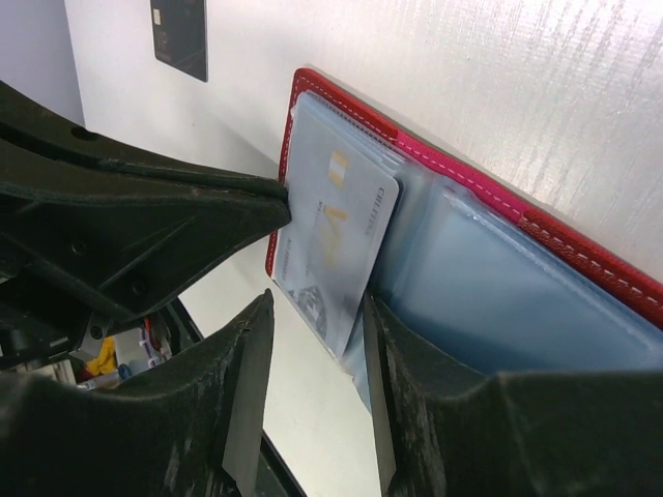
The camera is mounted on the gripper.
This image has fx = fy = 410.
After trading the spots of the thin credit card at [344, 196] and the black card at [178, 20], which way would the black card at [178, 20] have moved in the picture, left or right?

right

Compared with the black card at [178, 20], does the thin credit card at [344, 196] have more room between it and the photo's top edge?

yes

If someone pokes the left side of the black card at [178, 20] from the camera's perspective, does it slide farther or closer with respect to the thin credit card at [344, 196]?

closer

